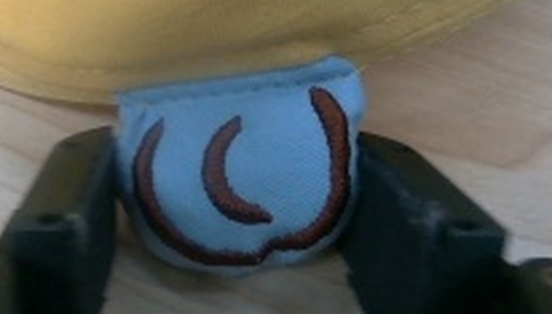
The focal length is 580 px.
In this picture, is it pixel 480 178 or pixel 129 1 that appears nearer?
pixel 129 1

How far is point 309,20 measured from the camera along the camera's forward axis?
0.304ft

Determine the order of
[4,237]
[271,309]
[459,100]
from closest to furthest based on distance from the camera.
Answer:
[4,237] → [271,309] → [459,100]

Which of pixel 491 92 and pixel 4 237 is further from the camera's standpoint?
pixel 491 92

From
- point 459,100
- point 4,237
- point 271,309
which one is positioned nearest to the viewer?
point 4,237

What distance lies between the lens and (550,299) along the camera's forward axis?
68mm

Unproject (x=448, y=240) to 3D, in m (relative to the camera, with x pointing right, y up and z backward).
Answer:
(0.020, -0.010, -0.072)

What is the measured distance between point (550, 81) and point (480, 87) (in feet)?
0.052

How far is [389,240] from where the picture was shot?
0.083m

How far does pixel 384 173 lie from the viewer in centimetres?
8.5

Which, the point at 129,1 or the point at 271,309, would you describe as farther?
the point at 271,309

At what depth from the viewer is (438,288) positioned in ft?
0.244

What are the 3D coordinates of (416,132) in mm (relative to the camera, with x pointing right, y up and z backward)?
(29, 5, -130)

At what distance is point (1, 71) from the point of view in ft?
0.354

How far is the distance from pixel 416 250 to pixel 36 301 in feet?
0.154

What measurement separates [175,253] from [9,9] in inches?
2.02

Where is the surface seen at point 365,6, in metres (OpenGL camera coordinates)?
(0.013, 0.023, -0.092)

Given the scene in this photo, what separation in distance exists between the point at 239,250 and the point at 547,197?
71 mm

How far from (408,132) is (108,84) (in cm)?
6.7

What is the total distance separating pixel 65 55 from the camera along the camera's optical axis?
3.67 inches

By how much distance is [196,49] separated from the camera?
0.083 m

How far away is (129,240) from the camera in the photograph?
0.108 meters

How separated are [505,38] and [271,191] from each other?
8.5cm
